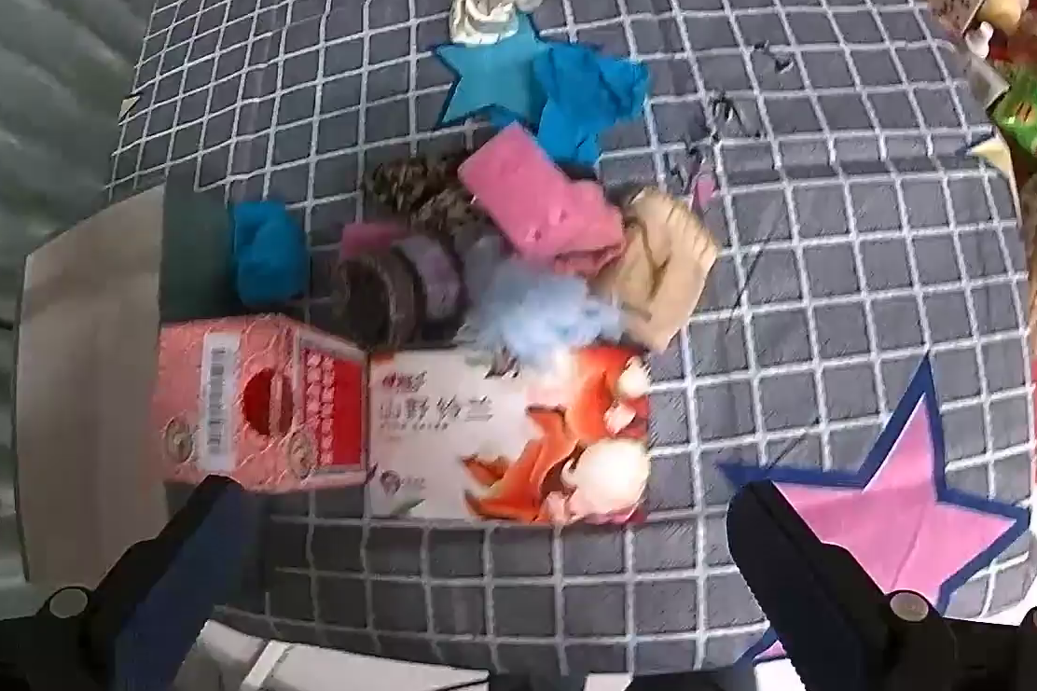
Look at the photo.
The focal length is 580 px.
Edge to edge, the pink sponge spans 0.048 meters.
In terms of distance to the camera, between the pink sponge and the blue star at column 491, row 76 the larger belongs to the blue star.
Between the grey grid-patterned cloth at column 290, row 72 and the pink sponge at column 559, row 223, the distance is 0.307 meters.
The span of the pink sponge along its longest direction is 0.092 meters.
